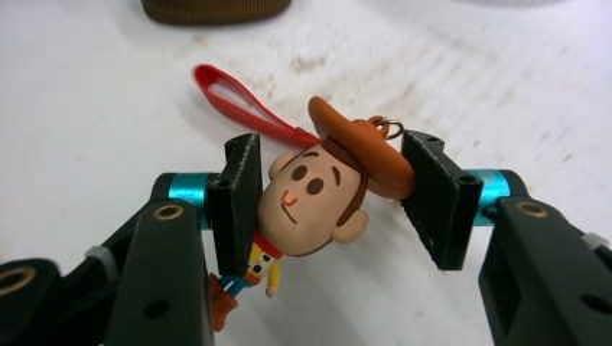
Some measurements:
What distance is the cowboy keychain at pixel [318, 195] from the camera at?

9.3 cm

By how much does the camera's distance to the point at [547, 88] exceed its distance to the point at [195, 152]?

2.5 cm

Could you estimate how far the point at [357, 114] is from the camera?

16.9 cm

